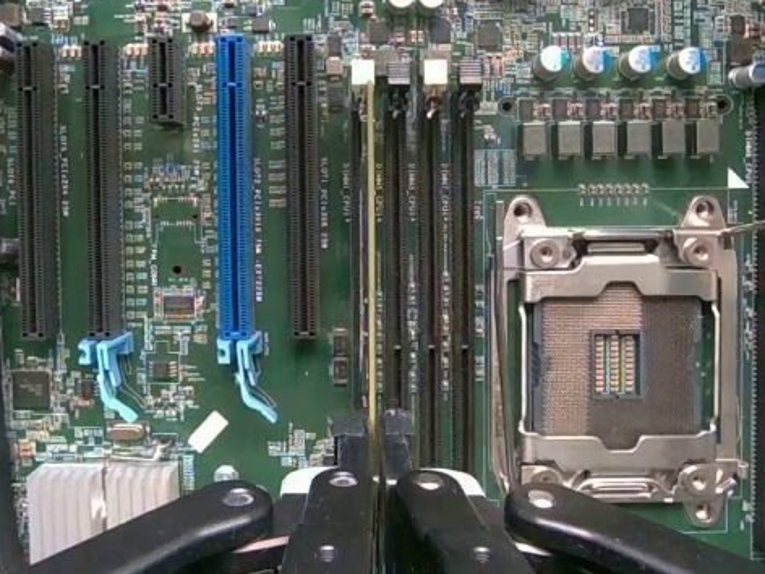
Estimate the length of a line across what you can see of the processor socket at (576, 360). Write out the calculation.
Physical size ≈ 7.6 cm
Edge pixels: (491, 360), (736, 360)
Size in pixels = 736 - 491 = 245 px
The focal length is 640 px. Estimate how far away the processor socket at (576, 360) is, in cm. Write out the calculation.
Distance from the camera = focal length · physical size / size in pixels = 640 · 7.6 / 245 = 19.9 cm
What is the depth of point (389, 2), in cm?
18.9
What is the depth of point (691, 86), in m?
0.20
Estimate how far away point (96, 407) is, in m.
0.20
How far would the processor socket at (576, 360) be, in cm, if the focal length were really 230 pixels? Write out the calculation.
Distance from the camera = focal length · physical size / size in pixels = 230 · 7.6 / 245 = 7.1 cm
